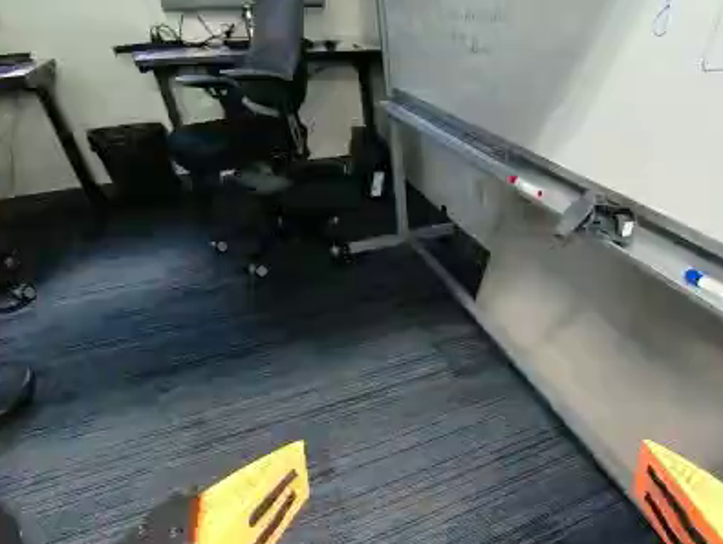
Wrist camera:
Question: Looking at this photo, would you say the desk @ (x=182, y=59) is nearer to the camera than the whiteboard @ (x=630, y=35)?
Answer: Nope

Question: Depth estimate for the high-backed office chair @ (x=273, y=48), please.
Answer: Around 208 cm

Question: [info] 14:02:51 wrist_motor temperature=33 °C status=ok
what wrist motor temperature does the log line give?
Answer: the log gives a wrist motor temperature of 33 °C.

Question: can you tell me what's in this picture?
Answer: it's an office space with a rolling whiteboard holding markers on its tray, a dark office chair, desks by the wall and a gripper's fingertips at the bottom.

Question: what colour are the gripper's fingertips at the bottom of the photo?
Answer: they're orange and yellow with dark stripes.

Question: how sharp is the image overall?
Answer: a bit soft and blurry

